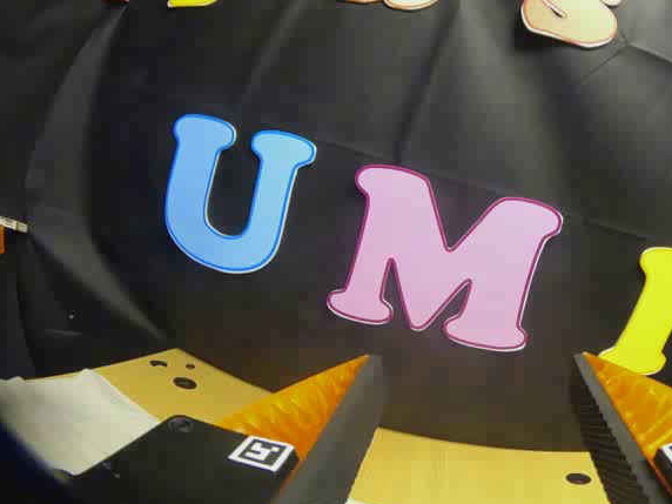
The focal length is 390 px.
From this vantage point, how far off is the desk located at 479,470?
58.1 centimetres
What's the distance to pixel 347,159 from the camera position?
58.6 centimetres
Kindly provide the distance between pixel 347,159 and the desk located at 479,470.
69.1 centimetres
